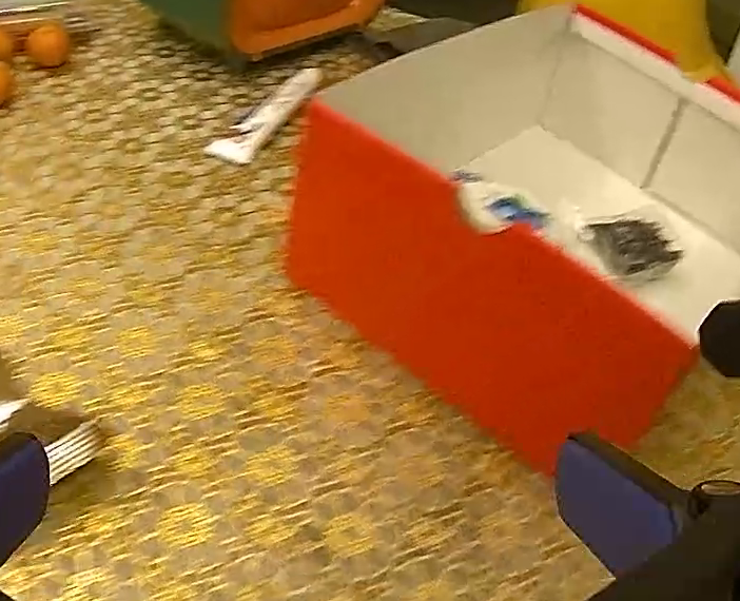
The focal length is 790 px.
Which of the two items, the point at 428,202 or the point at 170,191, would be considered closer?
the point at 428,202

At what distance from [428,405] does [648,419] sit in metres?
0.115

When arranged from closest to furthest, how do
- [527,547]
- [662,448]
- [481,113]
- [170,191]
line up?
[527,547] < [662,448] < [170,191] < [481,113]

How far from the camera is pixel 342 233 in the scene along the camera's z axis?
1.269 ft

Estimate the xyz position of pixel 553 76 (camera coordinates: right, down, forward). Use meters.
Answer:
(0.142, -0.168, 0.575)

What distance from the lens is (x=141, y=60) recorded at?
0.578 meters

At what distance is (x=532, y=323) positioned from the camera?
332mm

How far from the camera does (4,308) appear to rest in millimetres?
377

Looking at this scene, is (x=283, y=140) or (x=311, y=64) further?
(x=311, y=64)

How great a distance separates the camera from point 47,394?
346mm

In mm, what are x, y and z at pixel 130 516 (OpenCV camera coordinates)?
(-98, 91, 311)

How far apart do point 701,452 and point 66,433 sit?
0.317 m

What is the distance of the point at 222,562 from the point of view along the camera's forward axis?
306mm

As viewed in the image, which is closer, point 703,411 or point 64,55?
point 703,411

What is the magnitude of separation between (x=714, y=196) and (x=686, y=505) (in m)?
0.484

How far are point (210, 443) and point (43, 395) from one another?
8.2 cm

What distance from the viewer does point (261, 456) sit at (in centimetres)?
34.7

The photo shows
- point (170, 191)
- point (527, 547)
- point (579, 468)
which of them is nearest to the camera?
point (579, 468)

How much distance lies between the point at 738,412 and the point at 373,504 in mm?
230

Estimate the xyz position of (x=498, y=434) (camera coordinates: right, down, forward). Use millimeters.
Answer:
(63, 65, 378)

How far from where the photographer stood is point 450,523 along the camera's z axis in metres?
0.340

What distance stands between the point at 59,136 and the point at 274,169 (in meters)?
0.147

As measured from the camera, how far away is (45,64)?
542 mm
